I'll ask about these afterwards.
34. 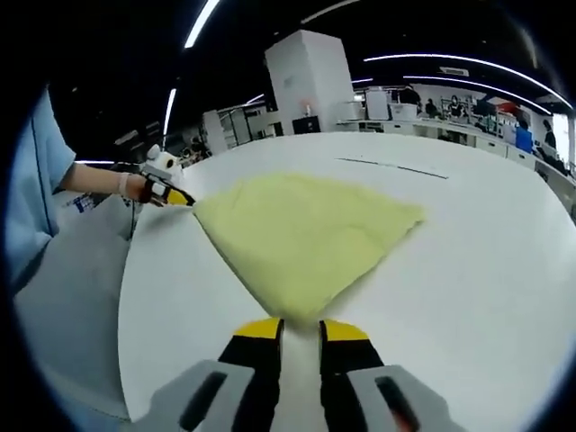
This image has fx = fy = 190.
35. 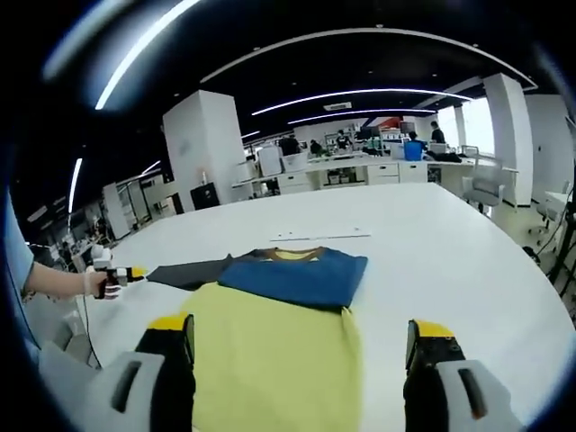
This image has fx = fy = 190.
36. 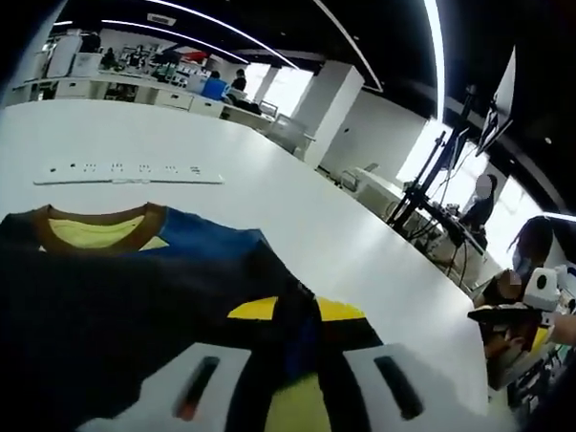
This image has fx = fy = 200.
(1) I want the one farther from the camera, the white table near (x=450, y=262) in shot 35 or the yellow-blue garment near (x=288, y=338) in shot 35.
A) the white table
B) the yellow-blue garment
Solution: A
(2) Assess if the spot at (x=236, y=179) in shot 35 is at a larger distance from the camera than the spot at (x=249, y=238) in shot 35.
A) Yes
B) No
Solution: A
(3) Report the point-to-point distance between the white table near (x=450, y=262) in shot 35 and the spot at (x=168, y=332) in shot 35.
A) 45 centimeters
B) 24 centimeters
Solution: A
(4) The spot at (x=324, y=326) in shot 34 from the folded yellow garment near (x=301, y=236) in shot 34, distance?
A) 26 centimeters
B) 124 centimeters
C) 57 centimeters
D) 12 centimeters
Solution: D
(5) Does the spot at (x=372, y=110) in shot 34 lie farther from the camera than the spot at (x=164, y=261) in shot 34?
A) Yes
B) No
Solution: A
